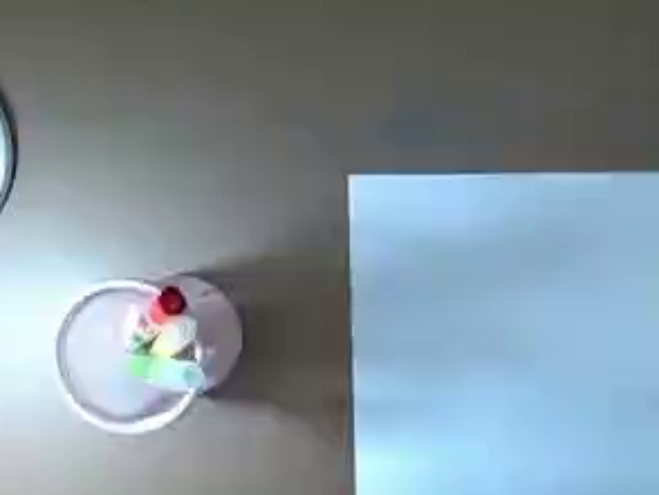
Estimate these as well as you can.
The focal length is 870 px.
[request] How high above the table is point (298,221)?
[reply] 0.0 centimetres.
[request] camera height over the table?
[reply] 57.5 centimetres.
